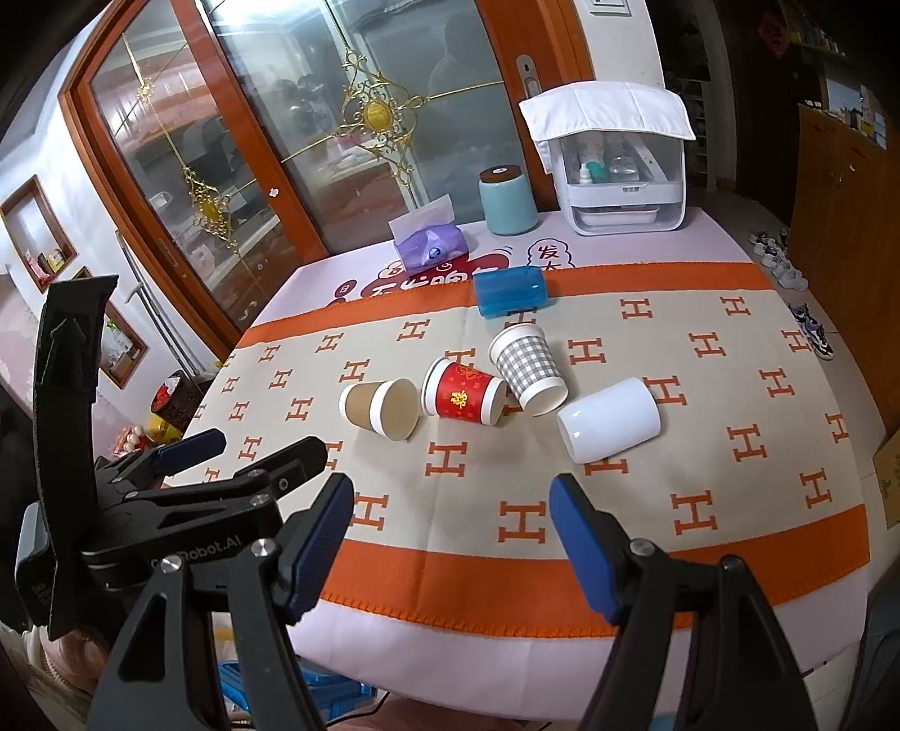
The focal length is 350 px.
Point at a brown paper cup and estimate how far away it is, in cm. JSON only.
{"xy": [386, 407], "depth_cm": 37.6}
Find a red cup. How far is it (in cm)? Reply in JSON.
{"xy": [454, 389], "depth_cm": 36.5}
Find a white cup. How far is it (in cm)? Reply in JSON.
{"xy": [604, 422], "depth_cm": 29.4}
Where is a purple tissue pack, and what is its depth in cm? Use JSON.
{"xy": [436, 244], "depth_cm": 63.3}
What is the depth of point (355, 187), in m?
0.760
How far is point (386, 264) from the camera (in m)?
0.745
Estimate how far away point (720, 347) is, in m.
0.347
